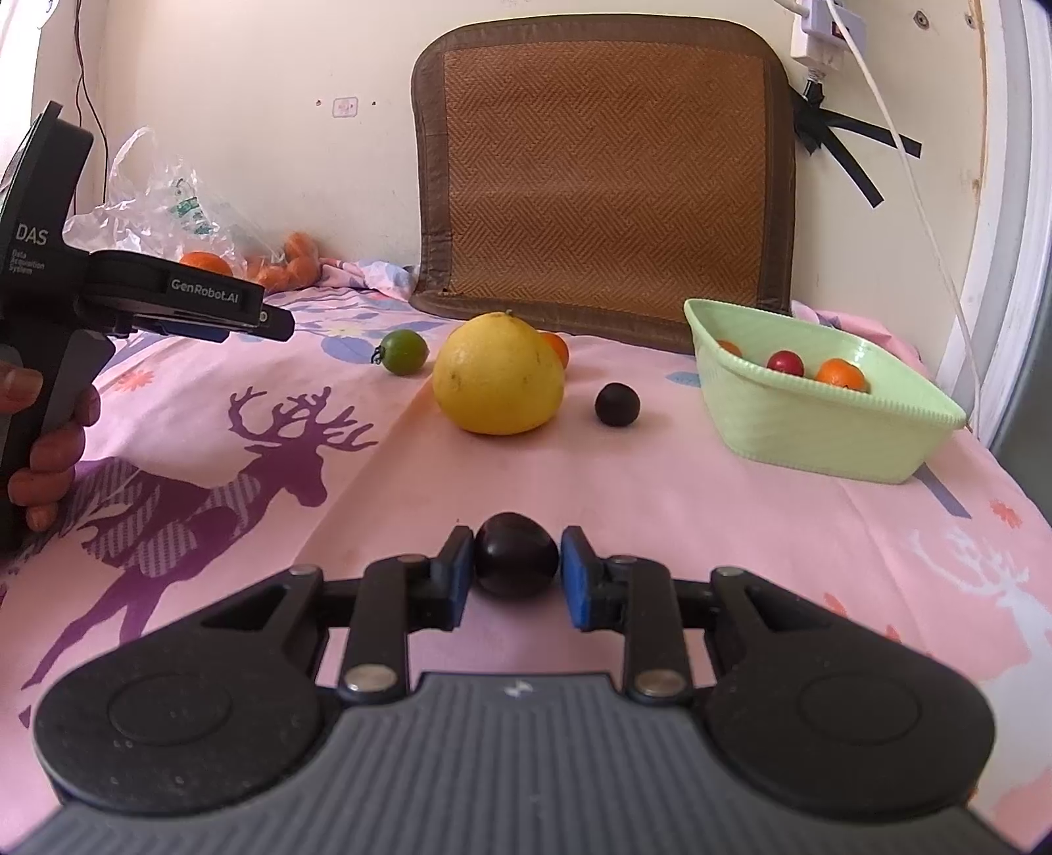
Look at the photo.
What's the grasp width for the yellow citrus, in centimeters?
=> 6.3
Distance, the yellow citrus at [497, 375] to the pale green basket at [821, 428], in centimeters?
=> 16.3
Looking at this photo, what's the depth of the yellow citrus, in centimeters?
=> 21.6
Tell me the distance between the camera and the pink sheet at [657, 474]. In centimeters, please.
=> 22.2
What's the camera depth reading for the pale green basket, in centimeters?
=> 21.1
